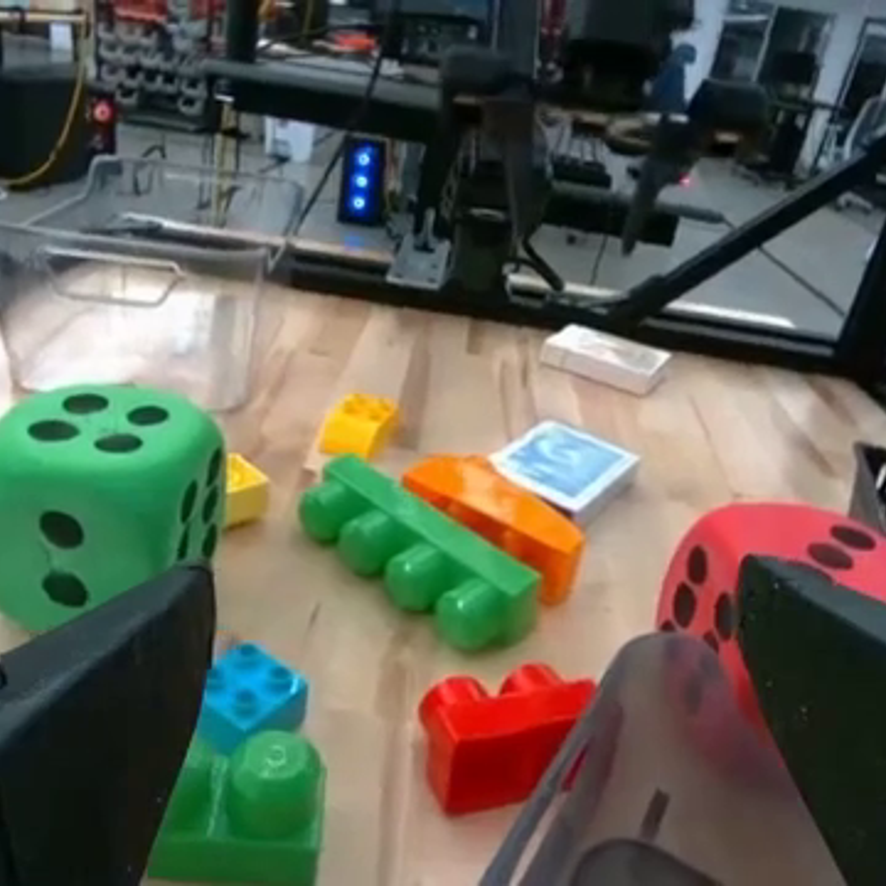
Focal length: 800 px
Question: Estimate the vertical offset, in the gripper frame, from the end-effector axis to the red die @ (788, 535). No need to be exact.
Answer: Shift 8 centimetres down.

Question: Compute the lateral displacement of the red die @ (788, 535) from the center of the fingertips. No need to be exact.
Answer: My estimate is 14 centimetres to the right.

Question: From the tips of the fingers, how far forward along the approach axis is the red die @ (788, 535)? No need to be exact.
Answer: Approx. 18 centimetres.

